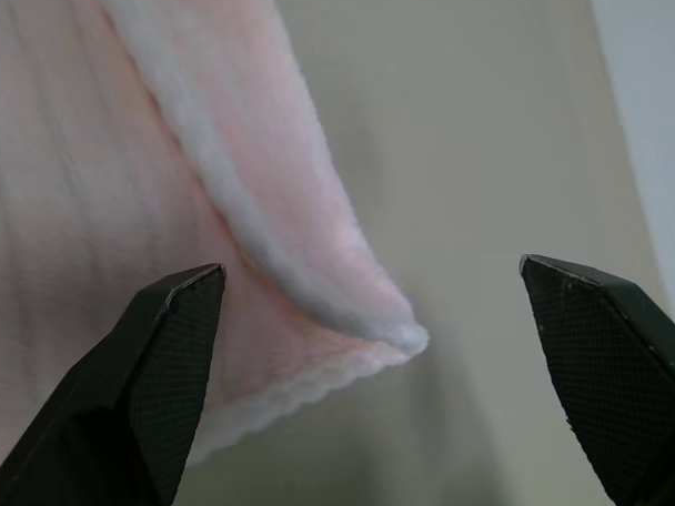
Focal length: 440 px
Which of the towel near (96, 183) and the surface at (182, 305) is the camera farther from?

The towel near (96, 183)

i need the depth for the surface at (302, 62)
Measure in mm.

160 mm

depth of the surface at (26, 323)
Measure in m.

0.087 m

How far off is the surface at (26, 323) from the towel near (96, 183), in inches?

1.3 in

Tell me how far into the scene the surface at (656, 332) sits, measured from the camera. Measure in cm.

6.5 cm

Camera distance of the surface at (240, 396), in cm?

9.4 cm

